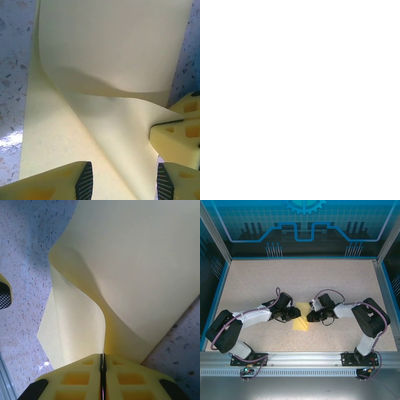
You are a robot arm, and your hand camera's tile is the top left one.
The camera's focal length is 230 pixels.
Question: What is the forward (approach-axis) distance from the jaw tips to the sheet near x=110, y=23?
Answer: Roughly 0.059 m ahead of the tips.

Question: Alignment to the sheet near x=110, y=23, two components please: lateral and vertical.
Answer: 0.008 m to the left and 0.047 m up, then it's aligned.

